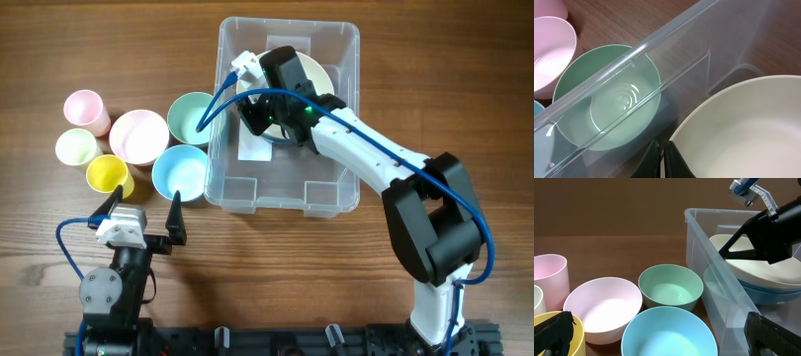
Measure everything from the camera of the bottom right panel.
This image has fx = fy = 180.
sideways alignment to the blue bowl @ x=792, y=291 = 217 millimetres to the right
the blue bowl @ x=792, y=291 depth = 290 millimetres
